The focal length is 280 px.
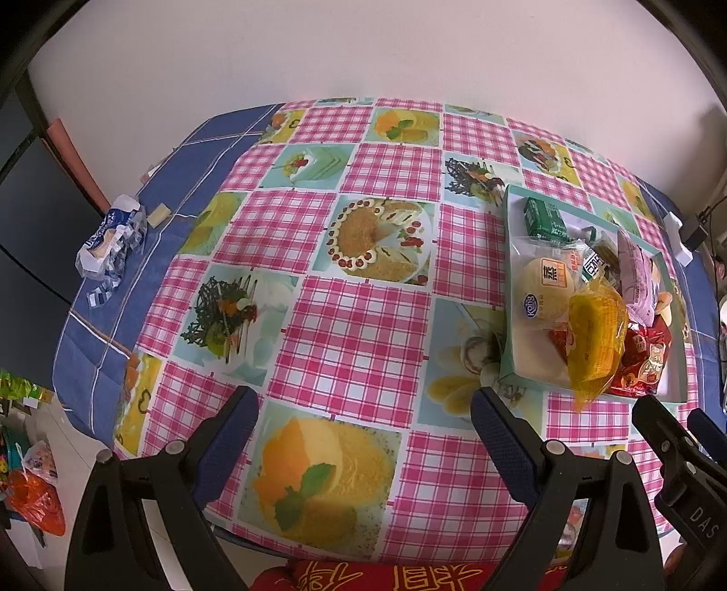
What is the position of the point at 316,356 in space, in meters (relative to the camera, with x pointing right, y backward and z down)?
(-0.040, -0.236, 0.038)

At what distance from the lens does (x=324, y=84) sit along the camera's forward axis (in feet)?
1.404

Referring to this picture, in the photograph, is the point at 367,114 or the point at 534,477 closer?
the point at 534,477

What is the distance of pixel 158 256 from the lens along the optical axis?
0.309 metres

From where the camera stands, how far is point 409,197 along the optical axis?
0.309 metres

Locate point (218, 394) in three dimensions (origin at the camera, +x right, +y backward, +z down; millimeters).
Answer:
(-133, -226, 76)

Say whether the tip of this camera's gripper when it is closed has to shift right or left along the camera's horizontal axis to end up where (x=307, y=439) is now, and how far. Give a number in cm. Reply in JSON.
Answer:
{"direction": "left", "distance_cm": 4.4}

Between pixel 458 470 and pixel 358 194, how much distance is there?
0.309 metres

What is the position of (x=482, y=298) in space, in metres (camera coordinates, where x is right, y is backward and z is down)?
(0.114, -0.250, -0.013)

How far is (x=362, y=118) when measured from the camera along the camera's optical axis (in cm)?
39.5

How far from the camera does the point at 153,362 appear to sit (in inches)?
9.38

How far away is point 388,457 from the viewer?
0.641 feet

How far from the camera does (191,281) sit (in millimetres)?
281

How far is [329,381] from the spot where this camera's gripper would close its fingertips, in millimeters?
102

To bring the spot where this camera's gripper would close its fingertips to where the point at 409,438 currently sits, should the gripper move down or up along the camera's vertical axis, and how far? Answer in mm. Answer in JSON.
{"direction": "down", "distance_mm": 64}

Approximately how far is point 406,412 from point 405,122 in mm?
431

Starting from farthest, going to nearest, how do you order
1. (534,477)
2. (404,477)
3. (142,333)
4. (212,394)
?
1. (142,333)
2. (212,394)
3. (404,477)
4. (534,477)

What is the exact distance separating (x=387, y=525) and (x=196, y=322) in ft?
0.863

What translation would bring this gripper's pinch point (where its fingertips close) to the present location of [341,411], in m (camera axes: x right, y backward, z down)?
(-0.016, -0.084, 0.045)

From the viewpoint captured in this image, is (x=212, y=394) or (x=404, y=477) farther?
(x=212, y=394)

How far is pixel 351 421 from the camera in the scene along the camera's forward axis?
21.1cm

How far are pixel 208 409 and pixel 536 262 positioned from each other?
32.8 centimetres

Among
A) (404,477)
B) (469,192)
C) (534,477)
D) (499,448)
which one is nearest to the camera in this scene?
(534,477)

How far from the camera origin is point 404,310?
249 millimetres

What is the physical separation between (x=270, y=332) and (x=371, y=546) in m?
0.207

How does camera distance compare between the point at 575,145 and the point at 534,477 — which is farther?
the point at 575,145

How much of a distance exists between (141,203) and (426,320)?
54.1cm
